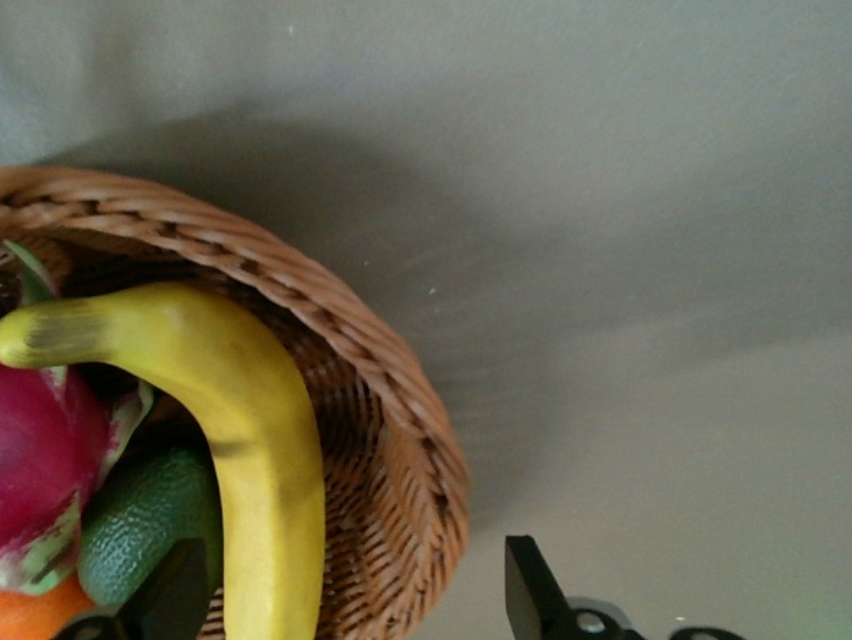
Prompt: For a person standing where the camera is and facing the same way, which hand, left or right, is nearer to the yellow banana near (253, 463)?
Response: Left

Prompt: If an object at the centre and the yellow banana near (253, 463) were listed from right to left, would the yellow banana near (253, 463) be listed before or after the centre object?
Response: After

